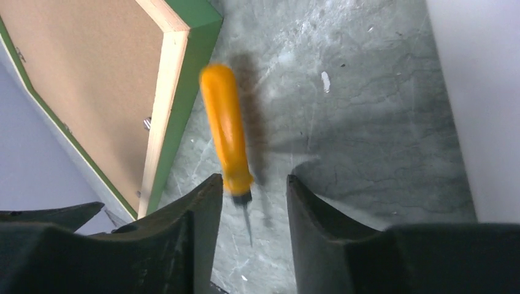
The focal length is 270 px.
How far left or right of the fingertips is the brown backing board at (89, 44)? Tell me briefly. 13.4cm to the left, more or less.
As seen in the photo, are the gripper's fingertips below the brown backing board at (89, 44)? Yes.
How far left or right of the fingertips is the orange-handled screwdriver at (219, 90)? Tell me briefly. 1.6cm to the left, more or less.
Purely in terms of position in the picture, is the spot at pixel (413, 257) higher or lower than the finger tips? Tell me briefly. In the picture, the spot at pixel (413, 257) appears lower than the finger tips.
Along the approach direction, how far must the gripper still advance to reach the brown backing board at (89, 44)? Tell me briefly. Something like 11.4cm.
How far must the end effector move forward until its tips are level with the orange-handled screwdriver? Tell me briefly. Approx. 2.1cm.
